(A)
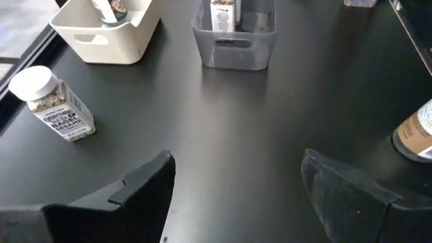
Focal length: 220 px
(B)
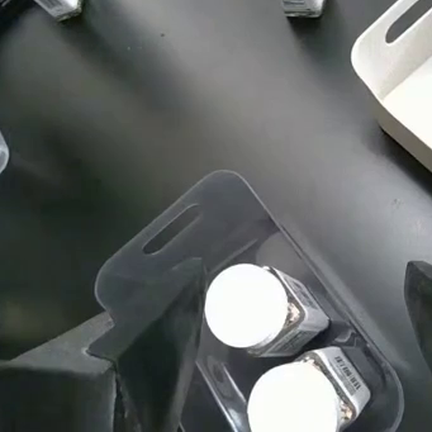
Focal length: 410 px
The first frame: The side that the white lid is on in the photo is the left.
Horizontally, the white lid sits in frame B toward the right.
